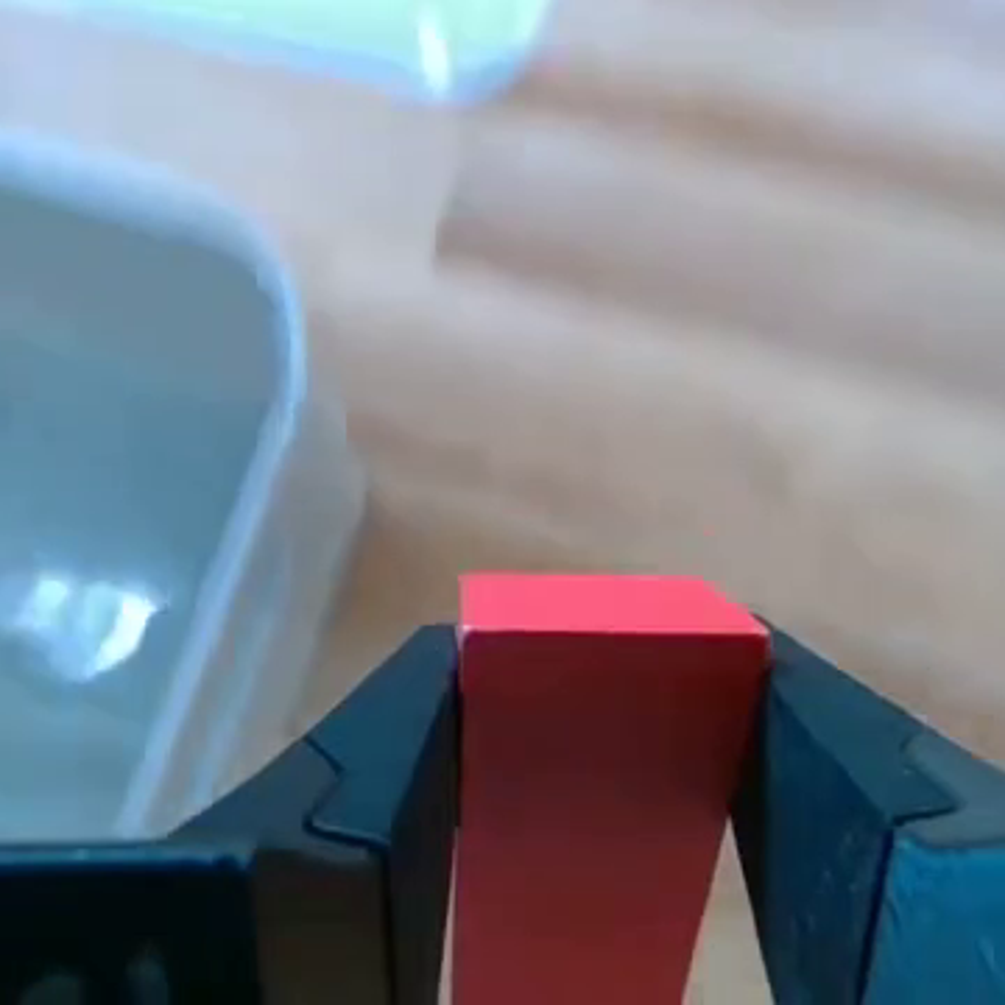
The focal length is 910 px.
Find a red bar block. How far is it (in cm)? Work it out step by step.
Position in the image: (612, 660)
Endpoints: (462, 788), (730, 794)
Apparent size = √((730 - 462)² + (794 - 788)²) = 268 px
True size ≈ 2.7 cm
Depth = focal length · true size / apparent size = 910 · 2.7 / 268 = 9.2 cm
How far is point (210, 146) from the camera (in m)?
0.232
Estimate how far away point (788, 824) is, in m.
0.078
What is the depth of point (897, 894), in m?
0.061
